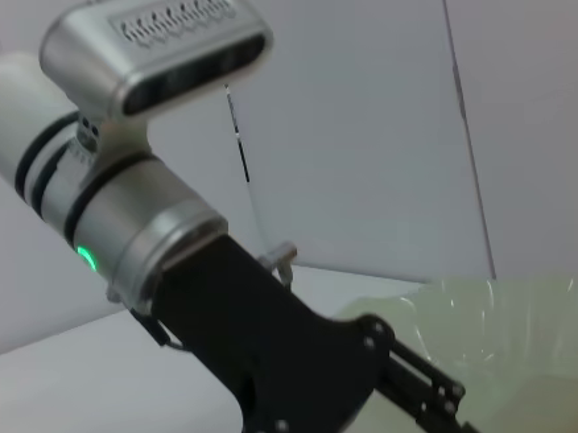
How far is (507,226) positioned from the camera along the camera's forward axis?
711 mm

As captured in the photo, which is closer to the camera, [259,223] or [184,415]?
[184,415]

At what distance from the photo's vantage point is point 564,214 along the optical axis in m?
0.659

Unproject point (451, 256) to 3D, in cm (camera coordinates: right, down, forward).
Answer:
(15.8, 3.9, 77.9)

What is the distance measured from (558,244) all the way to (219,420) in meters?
0.313

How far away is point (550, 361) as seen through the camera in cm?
54.5

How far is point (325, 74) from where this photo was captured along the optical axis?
2.783ft

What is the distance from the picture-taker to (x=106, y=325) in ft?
3.040

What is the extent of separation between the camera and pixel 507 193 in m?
0.699

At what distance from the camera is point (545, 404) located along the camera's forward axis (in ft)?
1.508

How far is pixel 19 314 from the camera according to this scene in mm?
901

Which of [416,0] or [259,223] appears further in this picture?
[259,223]

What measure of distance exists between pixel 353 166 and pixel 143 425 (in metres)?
0.369

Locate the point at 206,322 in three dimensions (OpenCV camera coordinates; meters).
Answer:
(-0.034, 0.044, 0.333)

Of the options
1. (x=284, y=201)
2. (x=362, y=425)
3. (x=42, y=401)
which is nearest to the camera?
(x=362, y=425)

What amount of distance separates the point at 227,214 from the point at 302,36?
0.277 meters

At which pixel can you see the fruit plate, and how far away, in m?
[508,326], 0.578 m

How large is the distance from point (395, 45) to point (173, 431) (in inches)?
15.83
